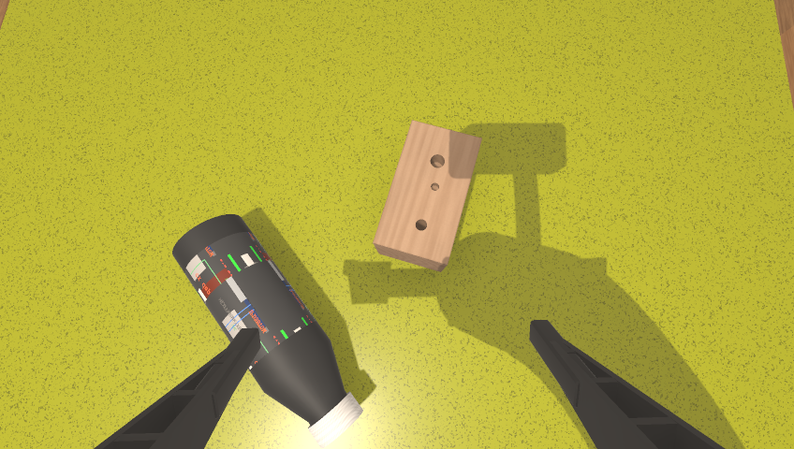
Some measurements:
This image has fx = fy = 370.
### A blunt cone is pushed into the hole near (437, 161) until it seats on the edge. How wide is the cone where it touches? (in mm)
Around 9 millimeters

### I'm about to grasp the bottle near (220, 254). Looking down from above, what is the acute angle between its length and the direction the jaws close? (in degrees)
Around 53°

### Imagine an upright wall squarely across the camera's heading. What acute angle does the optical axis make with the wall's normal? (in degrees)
Around 77°

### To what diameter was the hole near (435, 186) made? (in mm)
Around 5 millimeters

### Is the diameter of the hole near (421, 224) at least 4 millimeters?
Yes

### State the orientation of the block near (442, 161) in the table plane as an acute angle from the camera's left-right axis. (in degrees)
Around 73°

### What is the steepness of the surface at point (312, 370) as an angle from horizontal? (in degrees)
Around 35°

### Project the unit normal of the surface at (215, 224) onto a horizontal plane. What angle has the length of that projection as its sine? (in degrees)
Around 35°

